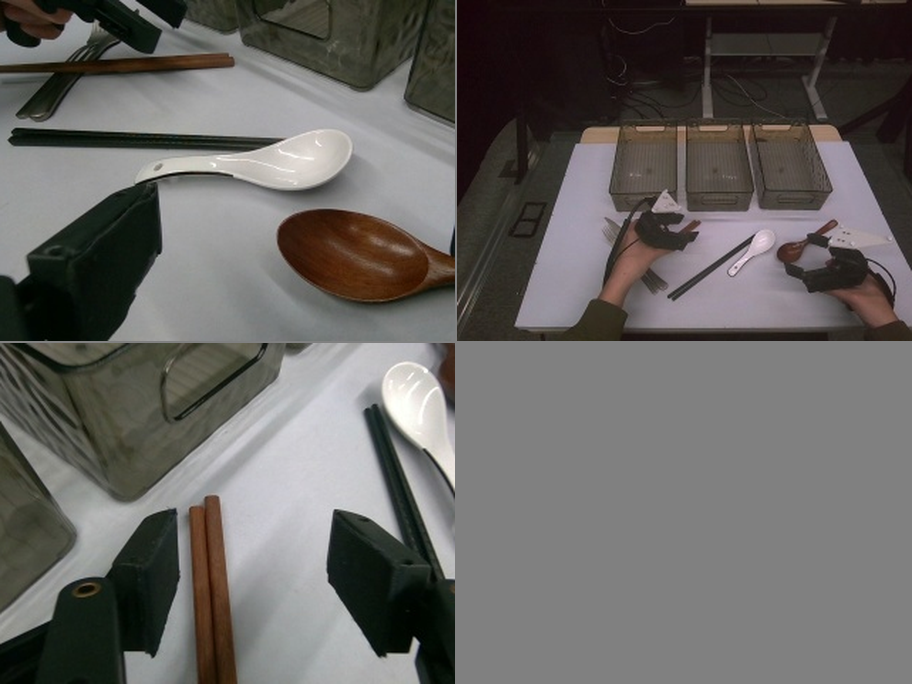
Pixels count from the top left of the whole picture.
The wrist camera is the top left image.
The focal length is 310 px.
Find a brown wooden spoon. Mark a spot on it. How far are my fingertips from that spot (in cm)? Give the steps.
Where the fingertips would meet: pixel (298, 188), depth ~ 11.2 cm
Brown wooden spoon: pixel (354, 254), depth ~ 13.6 cm
Ahead = object depth - fingertip depth = 13.6 - 11.2 = 2.4 cm
Right of the fingertips ~ 2.7 cm
Down from the fingertips ~ 3.1 cm
Distance = sqrt(ahead**2 + right**2 + down**2) = sqrt(2.4**2 + 2.7**2 + 3.1**2) = 4.8 cm
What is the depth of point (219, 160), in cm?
18.2
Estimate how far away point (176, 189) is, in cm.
18.8
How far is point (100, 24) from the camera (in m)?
0.226
